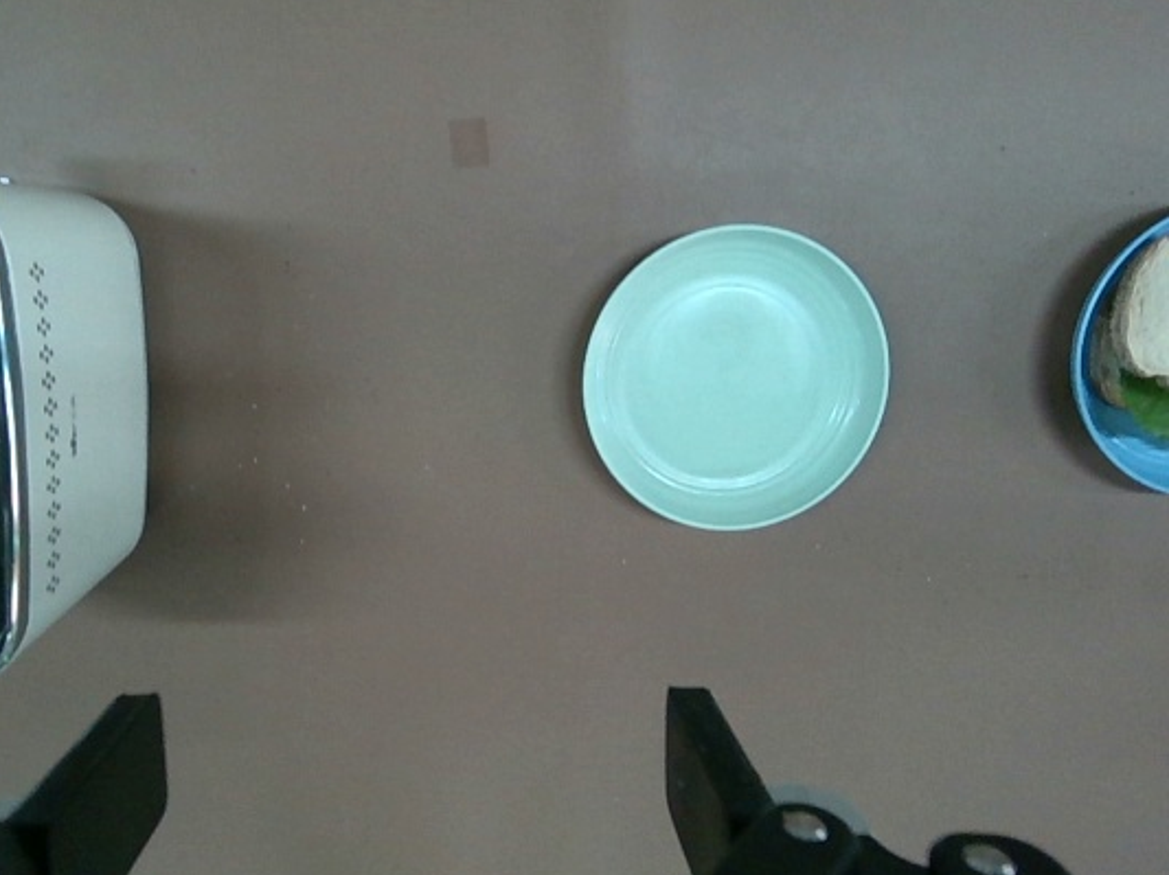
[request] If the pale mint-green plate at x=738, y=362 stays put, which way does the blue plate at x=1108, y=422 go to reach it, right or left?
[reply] Left.
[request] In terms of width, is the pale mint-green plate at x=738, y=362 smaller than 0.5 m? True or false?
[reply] True.
